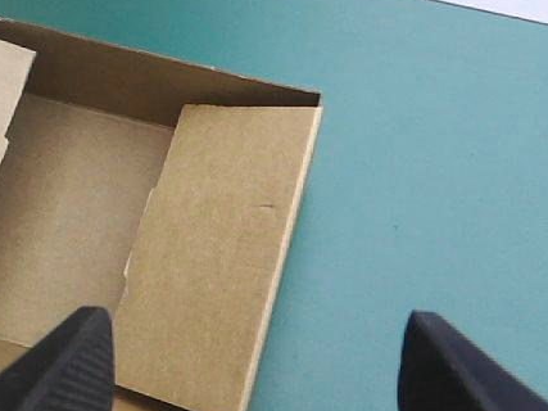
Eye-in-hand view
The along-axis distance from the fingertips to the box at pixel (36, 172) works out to 356 millimetres.
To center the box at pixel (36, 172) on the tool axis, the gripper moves 166 millimetres left and 89 millimetres down.
